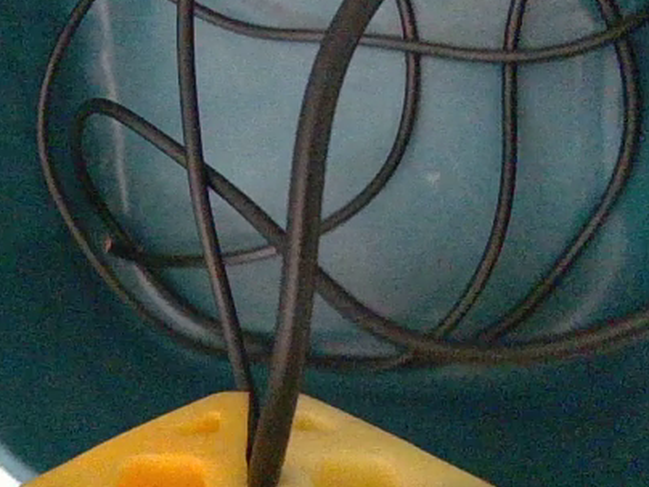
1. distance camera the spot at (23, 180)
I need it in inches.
It's about 6.1 inches away.
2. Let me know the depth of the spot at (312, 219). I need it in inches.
Maybe 2.4 inches.
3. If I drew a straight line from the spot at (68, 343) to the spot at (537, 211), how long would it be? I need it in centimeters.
Just about 12.2 centimeters.
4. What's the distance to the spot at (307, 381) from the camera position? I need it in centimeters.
Depth: 17.1 centimeters.
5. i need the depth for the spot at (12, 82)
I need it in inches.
About 5.9 inches from the camera.
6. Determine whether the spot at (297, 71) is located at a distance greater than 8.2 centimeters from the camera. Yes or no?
yes
